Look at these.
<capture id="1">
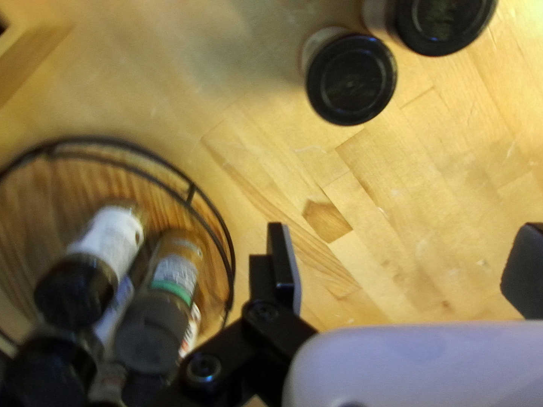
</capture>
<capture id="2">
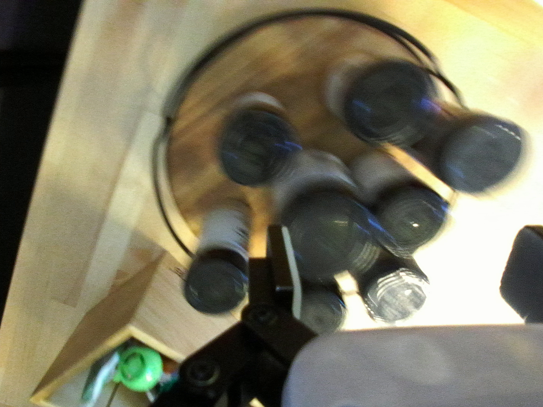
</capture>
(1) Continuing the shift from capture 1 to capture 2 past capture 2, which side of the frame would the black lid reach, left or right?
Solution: left
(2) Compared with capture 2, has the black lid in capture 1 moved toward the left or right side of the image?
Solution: right
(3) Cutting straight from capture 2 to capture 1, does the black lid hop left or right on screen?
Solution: right
